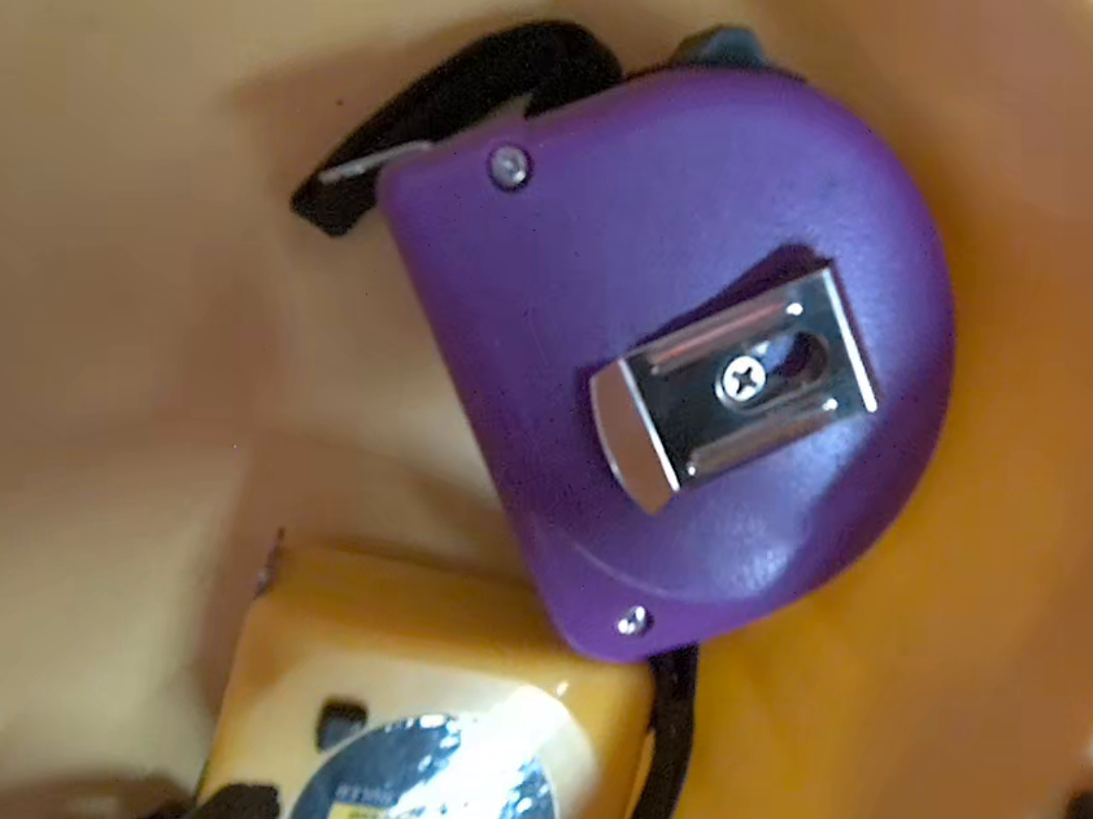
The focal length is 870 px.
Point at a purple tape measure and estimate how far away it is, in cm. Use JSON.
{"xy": [678, 271], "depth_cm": 10.2}
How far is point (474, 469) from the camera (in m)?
0.137
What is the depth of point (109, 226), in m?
0.119
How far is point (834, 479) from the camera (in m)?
0.110
